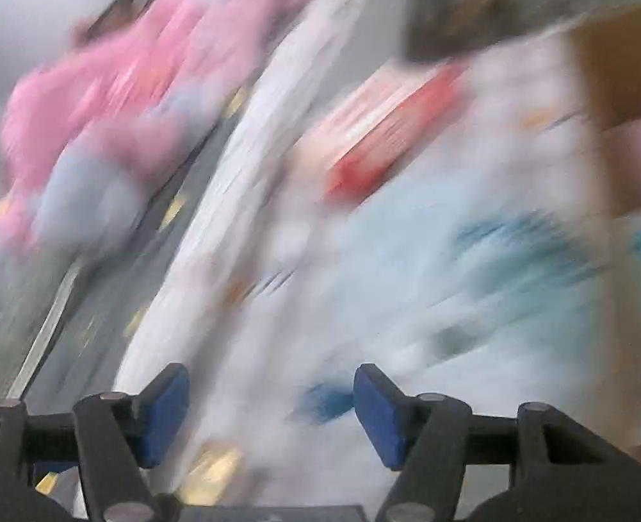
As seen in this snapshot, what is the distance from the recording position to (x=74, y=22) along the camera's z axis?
2342 mm

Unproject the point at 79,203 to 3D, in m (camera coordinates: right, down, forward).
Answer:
(-0.380, -0.093, 0.686)

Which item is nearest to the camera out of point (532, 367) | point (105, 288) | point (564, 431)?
point (564, 431)

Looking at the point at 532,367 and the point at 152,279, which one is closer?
the point at 532,367

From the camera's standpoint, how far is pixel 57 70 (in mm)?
1058

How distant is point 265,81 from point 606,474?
858 millimetres

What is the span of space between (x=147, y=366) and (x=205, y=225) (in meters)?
0.180

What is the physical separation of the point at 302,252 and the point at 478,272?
11.66 inches

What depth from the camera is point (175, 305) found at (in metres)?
0.482

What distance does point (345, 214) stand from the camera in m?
0.516

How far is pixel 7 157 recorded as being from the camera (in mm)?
1032

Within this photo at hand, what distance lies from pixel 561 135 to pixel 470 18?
1082mm

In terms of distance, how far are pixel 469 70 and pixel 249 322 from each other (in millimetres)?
397

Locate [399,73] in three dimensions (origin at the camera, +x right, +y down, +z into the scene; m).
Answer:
(0.096, -0.219, 0.528)

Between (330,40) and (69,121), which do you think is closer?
(330,40)

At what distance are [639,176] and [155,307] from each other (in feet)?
1.564

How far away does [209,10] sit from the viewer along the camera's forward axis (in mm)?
985

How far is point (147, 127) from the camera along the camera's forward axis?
0.752 m

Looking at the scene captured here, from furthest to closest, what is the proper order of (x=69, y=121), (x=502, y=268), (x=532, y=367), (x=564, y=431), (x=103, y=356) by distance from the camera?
(x=69, y=121) → (x=103, y=356) → (x=502, y=268) → (x=532, y=367) → (x=564, y=431)

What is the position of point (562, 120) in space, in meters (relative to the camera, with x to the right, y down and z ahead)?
(0.232, -0.132, 0.400)

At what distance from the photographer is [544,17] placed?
131.1cm

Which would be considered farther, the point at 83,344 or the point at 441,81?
the point at 83,344

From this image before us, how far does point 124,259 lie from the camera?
721 mm
